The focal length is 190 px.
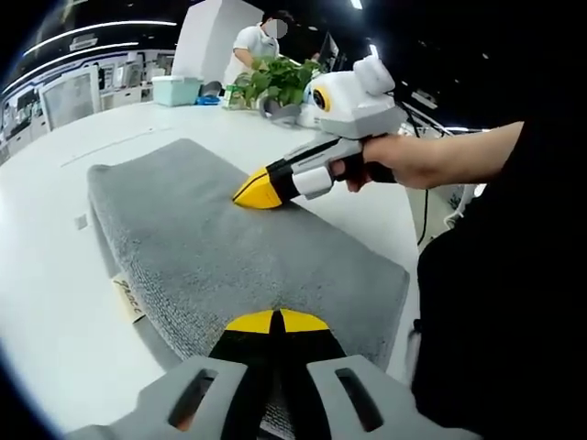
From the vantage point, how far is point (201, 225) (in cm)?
15.8

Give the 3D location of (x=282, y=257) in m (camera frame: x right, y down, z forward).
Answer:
(-0.001, 0.028, 0.153)

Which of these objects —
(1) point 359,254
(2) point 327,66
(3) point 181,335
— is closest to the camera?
(3) point 181,335

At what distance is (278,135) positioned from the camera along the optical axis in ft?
1.59

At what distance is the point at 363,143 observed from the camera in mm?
157

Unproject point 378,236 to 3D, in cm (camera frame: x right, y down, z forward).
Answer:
(12.6, 1.9, 23.7)

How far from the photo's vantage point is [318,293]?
132 mm

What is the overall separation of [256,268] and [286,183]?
8.0 cm

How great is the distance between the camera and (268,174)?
0.19 meters

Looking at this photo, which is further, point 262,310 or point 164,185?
point 164,185

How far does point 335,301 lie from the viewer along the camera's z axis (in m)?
0.13

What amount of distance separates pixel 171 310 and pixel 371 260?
6.84 inches

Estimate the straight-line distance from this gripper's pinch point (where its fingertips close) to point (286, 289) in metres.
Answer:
0.009

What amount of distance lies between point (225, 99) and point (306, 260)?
2.550ft

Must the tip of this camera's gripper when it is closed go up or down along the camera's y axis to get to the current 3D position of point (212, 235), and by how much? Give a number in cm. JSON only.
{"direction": "up", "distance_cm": 4.0}

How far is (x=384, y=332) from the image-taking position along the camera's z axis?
0.12 metres

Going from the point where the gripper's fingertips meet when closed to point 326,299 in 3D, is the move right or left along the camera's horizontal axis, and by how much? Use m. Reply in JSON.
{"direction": "right", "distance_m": 0.033}

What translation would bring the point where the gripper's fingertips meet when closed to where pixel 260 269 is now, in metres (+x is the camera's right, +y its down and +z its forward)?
(-0.014, -0.015, 0.016)

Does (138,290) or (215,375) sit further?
(138,290)

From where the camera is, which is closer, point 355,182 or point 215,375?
point 215,375

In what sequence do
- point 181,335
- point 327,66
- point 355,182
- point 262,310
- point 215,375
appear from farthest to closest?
1. point 327,66
2. point 355,182
3. point 262,310
4. point 181,335
5. point 215,375

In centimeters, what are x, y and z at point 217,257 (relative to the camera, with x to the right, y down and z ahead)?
(-4.9, 2.6, 13.8)

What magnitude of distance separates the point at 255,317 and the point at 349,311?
0.07 m

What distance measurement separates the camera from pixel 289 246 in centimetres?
16.3

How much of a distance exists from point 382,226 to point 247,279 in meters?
0.22

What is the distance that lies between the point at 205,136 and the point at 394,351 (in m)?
0.46

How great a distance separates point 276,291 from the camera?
0.13 m
